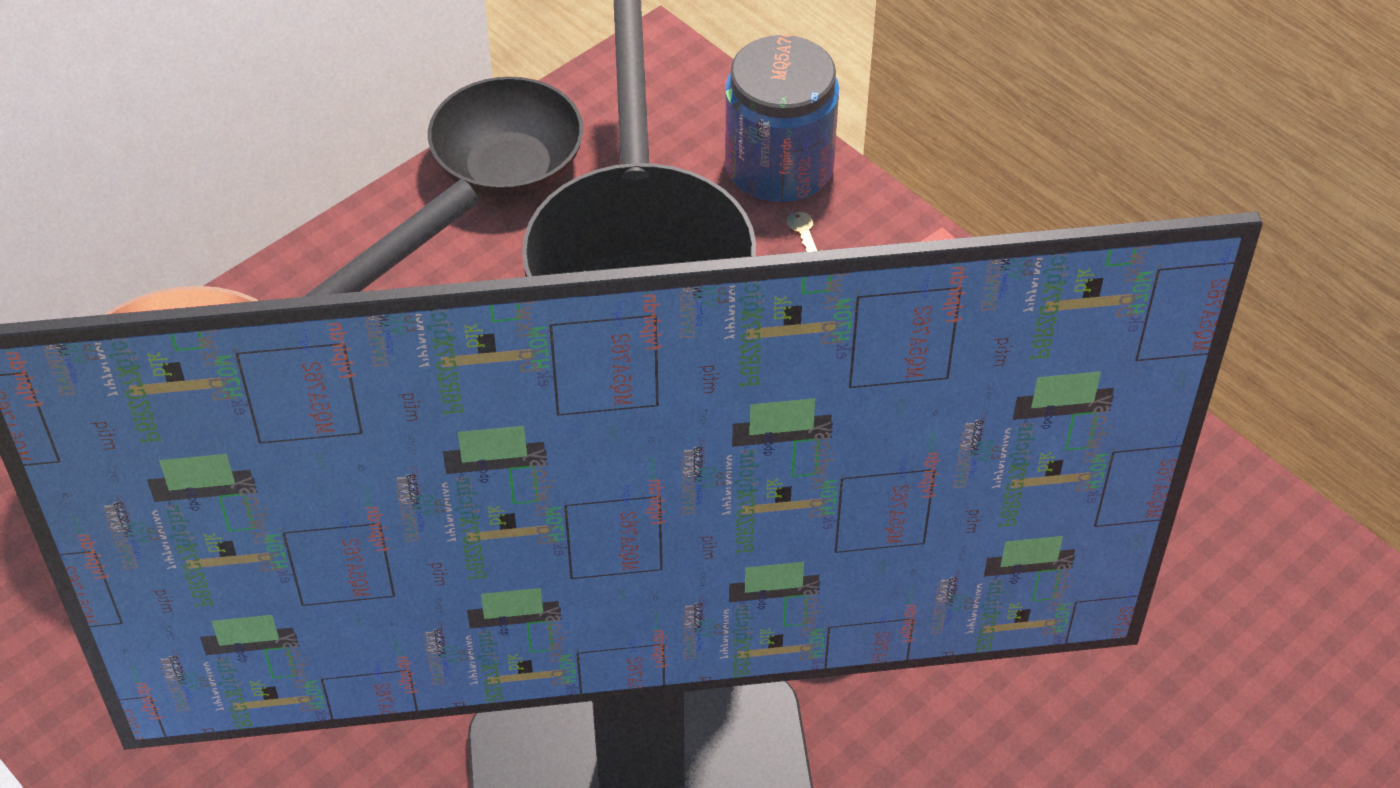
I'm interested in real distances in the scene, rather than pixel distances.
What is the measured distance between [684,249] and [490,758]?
1.514 ft

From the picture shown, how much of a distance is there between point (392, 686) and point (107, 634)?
167mm

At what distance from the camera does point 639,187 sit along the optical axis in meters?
1.653

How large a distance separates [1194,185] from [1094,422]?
2.851 feet

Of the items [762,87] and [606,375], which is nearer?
[606,375]

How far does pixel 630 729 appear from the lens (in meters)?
1.345

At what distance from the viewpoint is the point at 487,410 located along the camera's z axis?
3.497 feet

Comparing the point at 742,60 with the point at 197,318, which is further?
the point at 742,60

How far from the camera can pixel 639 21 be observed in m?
1.705

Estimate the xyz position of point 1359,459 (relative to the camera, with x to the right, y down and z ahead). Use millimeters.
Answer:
(599, 59, 1980)

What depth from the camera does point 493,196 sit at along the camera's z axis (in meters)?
1.724

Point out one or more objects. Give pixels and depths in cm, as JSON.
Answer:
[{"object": "jar", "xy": [781, 118], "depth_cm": 167.0}]

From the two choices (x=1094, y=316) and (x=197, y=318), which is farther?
(x=1094, y=316)

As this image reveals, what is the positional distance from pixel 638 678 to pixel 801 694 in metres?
0.214

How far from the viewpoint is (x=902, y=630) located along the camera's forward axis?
4.177 ft

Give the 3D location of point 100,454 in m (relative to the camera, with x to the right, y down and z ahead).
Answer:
(-0.290, 0.029, 1.057)

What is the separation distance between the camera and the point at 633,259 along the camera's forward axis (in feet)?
5.578

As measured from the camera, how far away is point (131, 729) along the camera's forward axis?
1.257 metres
